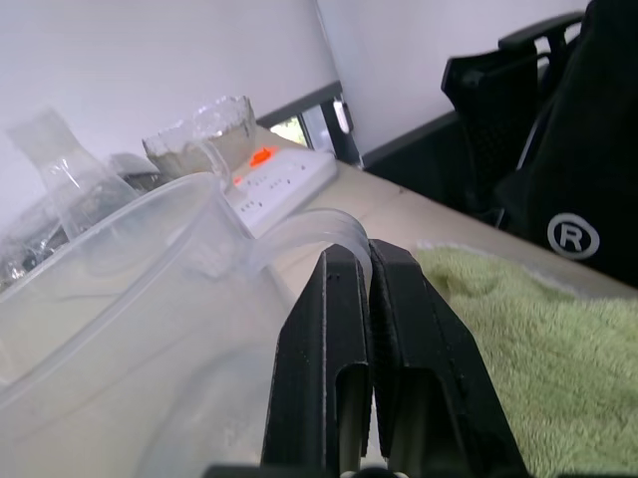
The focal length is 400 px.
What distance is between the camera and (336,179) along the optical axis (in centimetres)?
42.9

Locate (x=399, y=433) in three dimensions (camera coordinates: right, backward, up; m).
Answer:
(0.014, -0.064, -0.032)

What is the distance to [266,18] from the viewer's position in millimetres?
780

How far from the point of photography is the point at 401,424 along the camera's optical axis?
0.063 metres

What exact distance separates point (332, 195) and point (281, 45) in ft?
1.777

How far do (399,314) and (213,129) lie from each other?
510 mm

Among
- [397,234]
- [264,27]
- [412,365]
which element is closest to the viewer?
[412,365]

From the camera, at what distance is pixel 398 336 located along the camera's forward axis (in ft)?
0.206

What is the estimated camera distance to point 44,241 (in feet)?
1.368

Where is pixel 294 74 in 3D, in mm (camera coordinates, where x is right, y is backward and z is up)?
(-45, -833, 348)

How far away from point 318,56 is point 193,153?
0.465 metres

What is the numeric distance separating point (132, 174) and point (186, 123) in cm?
10.9

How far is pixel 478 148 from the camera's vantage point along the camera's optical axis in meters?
0.817

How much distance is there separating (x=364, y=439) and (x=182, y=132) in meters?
0.522

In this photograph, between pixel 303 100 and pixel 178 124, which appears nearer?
pixel 178 124

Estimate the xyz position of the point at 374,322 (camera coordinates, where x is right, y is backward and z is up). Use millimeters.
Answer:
(11, -72, -16)

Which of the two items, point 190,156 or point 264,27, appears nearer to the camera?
point 190,156

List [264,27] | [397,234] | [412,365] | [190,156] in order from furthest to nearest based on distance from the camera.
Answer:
1. [264,27]
2. [190,156]
3. [397,234]
4. [412,365]

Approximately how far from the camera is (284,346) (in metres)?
0.064

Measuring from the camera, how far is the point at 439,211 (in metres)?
0.312

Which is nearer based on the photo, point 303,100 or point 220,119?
point 220,119

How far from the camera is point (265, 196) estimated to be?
0.411 meters
